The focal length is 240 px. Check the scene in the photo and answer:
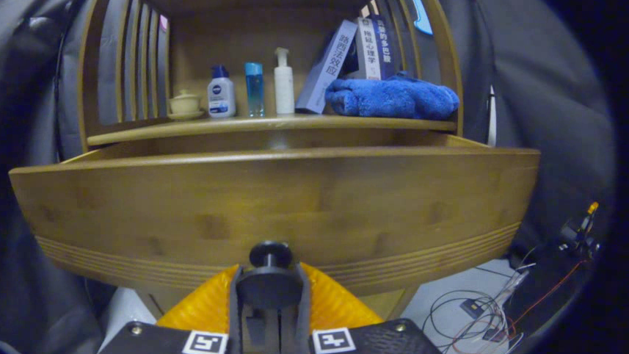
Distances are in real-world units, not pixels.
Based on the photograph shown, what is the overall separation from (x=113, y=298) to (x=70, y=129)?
655mm

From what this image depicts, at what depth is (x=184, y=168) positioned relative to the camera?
12.9 cm

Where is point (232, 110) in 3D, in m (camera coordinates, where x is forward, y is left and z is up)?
(0.500, 0.180, 0.174)

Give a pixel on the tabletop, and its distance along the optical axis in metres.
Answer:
(272,124), 0.265 metres

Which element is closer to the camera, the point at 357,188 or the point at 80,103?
the point at 357,188

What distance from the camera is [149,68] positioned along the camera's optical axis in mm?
399

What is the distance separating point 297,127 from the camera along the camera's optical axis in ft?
0.890

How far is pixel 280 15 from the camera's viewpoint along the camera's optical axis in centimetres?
51.1

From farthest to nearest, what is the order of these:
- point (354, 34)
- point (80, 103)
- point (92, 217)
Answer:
point (354, 34)
point (80, 103)
point (92, 217)

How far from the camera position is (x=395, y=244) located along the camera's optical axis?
0.556 feet

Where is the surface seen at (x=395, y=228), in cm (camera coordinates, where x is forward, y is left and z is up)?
(16.6, -6.1, -4.2)

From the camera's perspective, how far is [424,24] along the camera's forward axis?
0.611 metres

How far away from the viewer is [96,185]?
0.119 meters

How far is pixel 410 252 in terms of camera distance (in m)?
0.174

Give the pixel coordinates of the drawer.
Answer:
(272, 206)

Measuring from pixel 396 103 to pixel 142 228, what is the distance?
311 millimetres

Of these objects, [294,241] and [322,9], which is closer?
[294,241]

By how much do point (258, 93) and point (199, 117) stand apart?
16.1 centimetres

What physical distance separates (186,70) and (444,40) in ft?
1.967
